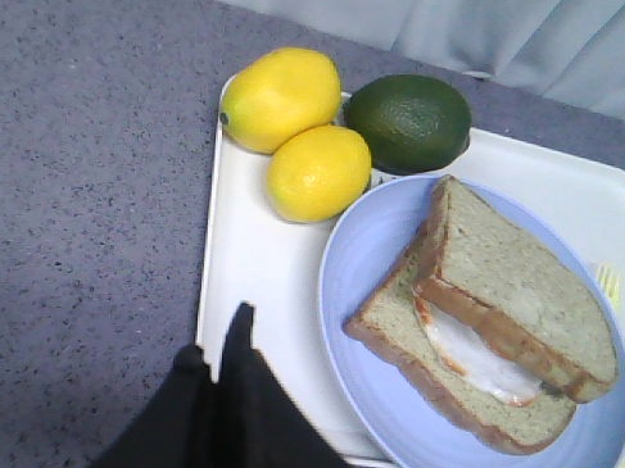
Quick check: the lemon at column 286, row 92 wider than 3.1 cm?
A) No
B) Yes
B
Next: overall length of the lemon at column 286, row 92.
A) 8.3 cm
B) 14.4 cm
A
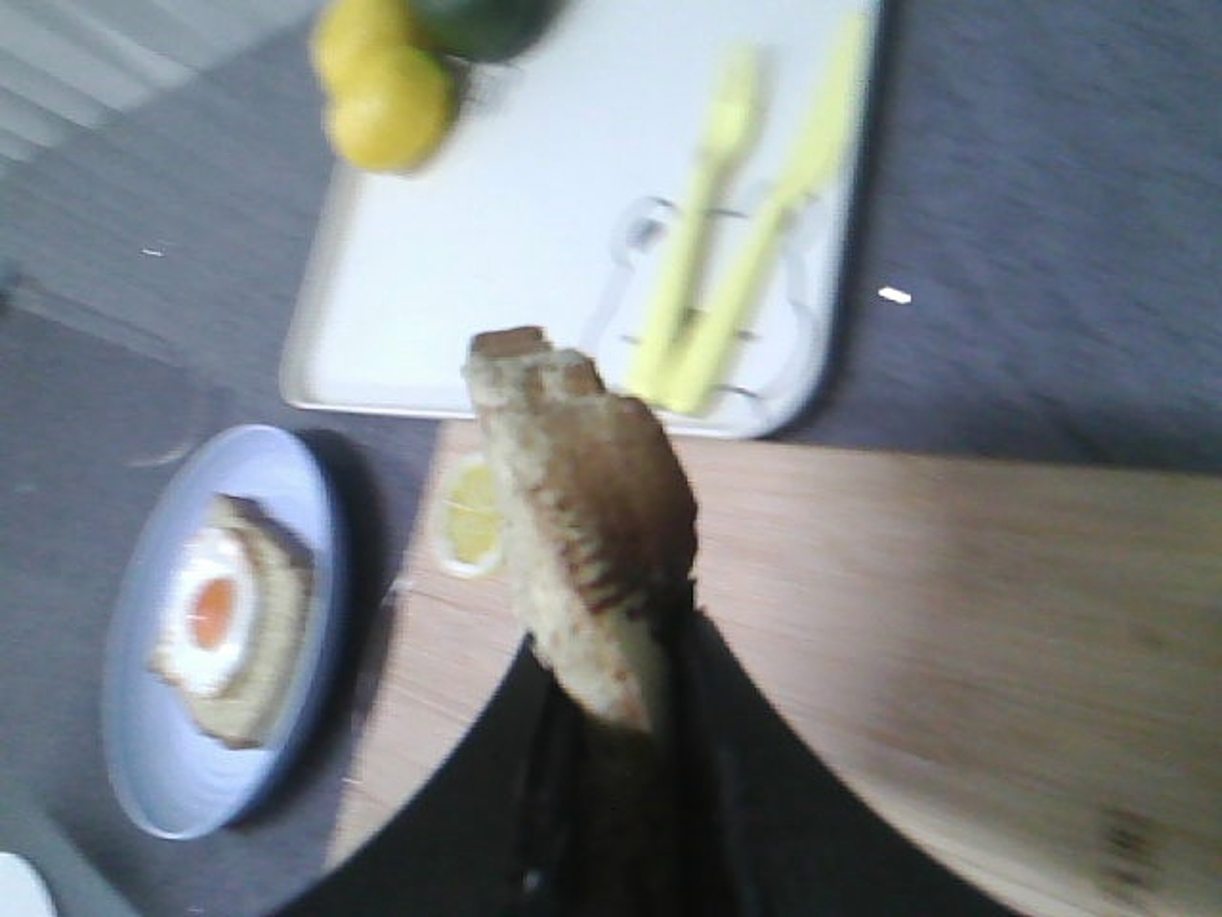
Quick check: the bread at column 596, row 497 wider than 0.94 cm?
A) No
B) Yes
B
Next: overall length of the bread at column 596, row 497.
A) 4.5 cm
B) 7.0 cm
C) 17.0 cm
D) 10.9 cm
A
